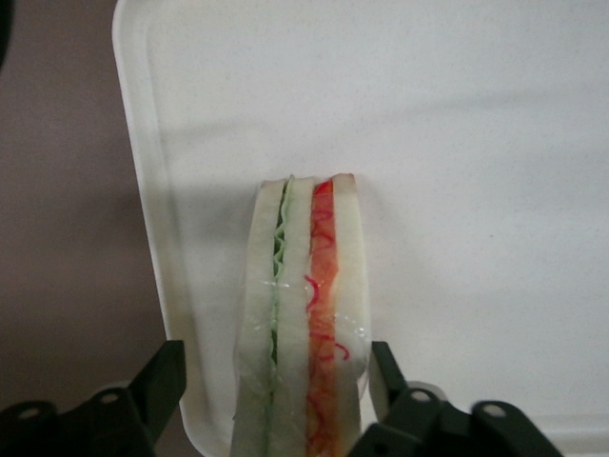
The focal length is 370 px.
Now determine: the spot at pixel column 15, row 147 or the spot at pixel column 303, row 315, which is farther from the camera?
spot at pixel column 15, row 147
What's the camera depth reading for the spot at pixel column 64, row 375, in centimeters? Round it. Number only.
23
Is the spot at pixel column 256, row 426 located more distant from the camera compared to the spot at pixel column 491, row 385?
no
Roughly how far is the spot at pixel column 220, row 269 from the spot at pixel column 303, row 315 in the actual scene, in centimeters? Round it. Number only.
7
